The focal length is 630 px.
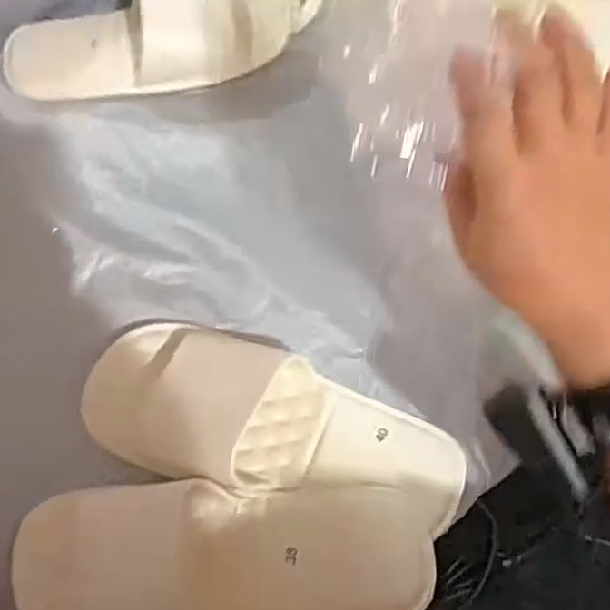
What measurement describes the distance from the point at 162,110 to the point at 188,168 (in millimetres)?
58

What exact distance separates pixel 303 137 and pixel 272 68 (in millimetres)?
66

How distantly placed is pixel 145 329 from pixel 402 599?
0.252 metres

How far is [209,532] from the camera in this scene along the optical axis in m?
0.378

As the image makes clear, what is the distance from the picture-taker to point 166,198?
1.736 feet

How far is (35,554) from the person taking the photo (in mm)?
365

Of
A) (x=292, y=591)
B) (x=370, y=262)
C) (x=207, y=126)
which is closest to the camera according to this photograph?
(x=292, y=591)

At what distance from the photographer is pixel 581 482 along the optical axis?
1.094 feet

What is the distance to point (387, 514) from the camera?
1.279 feet

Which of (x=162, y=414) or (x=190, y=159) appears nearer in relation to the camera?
(x=162, y=414)

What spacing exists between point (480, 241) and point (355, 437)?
163mm

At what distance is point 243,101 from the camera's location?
56.3 cm

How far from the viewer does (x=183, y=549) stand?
0.373 m

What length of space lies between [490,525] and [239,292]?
332mm

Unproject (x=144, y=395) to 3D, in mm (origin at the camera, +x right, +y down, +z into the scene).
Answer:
(-104, 61, 407)

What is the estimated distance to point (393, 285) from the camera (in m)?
0.487

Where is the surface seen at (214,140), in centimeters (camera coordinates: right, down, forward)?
(-7.5, -13.3, 55.2)

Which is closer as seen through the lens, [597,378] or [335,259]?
[597,378]

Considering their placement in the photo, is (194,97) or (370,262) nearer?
(370,262)

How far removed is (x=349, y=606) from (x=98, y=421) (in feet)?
0.654

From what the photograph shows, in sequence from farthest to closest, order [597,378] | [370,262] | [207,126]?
[207,126], [370,262], [597,378]

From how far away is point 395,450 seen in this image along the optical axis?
415 mm

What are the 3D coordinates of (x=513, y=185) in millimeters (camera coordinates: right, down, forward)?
(99, -54, 312)
